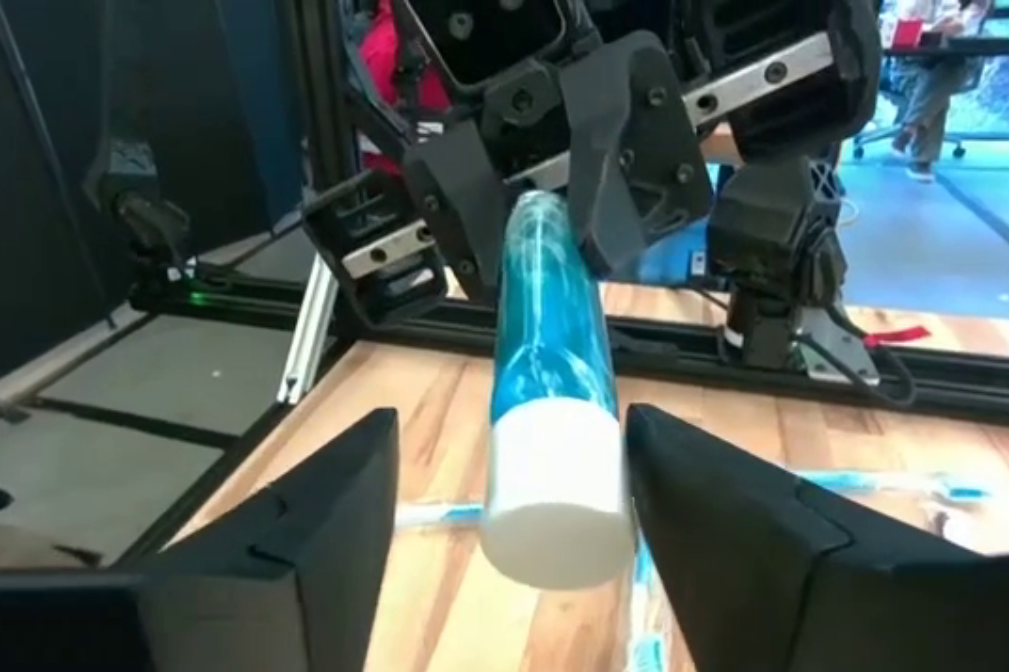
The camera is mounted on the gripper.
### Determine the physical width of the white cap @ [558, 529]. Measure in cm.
2.0 cm

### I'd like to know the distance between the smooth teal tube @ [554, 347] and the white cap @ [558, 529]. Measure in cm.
3.0 cm

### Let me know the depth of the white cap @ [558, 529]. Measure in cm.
8.3 cm

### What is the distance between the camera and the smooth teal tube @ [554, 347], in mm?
101 mm

